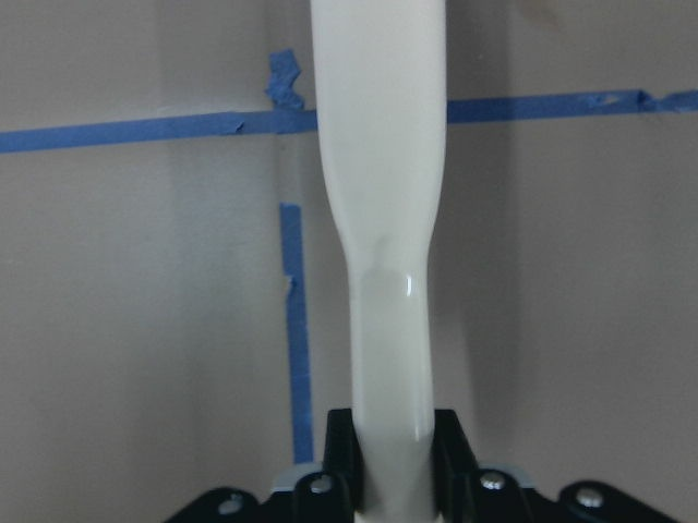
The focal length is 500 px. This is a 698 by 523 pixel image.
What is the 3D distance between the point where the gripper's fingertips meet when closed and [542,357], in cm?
10.2

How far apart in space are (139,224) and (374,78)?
15.2cm

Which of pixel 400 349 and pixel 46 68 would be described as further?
pixel 46 68

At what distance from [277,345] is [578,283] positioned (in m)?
0.14

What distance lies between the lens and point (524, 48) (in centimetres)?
21.5

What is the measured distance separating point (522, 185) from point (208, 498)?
17.7 cm

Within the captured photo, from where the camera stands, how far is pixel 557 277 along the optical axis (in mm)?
225

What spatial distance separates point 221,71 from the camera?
0.751ft

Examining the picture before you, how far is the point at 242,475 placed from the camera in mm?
251

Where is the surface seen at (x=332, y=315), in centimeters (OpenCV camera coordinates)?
(-1.0, 2.6, 23.7)

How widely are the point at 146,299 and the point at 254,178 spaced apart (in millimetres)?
80

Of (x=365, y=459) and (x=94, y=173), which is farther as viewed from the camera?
(x=94, y=173)

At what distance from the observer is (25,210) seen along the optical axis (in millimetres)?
246

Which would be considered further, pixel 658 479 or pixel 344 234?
pixel 658 479

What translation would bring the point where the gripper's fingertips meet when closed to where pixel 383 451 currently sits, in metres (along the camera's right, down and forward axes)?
(-0.004, -0.006, -0.022)

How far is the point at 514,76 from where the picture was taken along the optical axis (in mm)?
217

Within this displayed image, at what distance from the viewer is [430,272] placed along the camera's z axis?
230 mm

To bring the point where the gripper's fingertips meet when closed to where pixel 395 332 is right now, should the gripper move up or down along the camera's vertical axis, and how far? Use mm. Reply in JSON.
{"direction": "up", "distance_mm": 38}

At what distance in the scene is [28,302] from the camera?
252 millimetres

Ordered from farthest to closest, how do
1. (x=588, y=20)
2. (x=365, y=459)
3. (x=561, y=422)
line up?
(x=561, y=422) > (x=588, y=20) > (x=365, y=459)

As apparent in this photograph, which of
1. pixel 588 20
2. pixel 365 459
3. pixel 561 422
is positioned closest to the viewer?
pixel 365 459

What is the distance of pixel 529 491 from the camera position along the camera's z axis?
111 millimetres

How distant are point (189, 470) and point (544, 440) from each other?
6.85 inches

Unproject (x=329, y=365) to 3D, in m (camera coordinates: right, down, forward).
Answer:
(-0.011, 0.050, 0.240)

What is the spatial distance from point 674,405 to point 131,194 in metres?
0.27

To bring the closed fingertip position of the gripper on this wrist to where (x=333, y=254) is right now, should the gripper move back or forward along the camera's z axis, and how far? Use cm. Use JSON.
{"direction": "forward", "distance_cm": 7.3}

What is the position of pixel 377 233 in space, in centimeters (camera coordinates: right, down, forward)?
(0.7, -0.8, 14.3)
